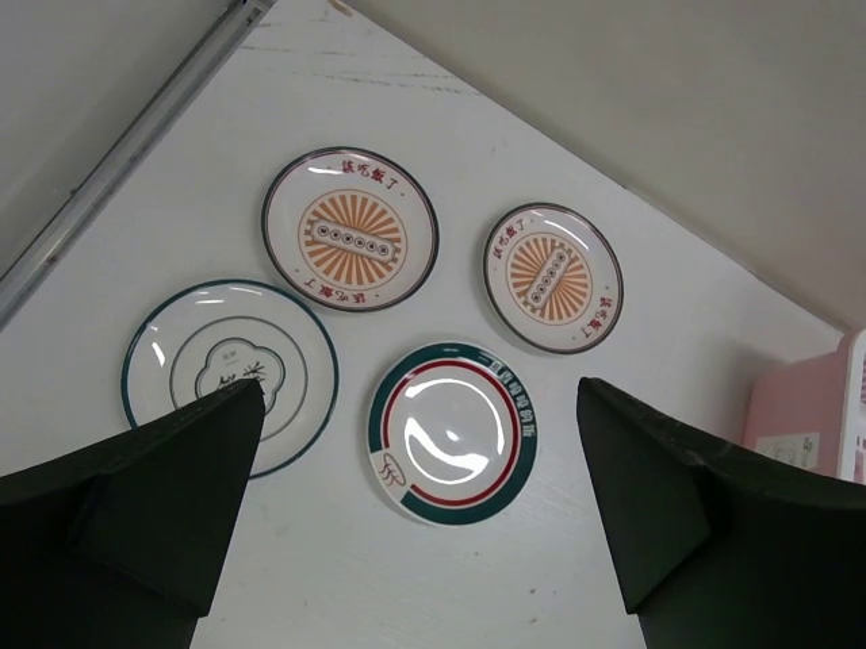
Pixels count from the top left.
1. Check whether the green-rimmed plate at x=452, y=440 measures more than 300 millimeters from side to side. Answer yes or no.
No
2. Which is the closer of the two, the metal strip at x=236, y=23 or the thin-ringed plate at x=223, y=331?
The thin-ringed plate
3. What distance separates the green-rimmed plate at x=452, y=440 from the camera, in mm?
About 525 millimeters
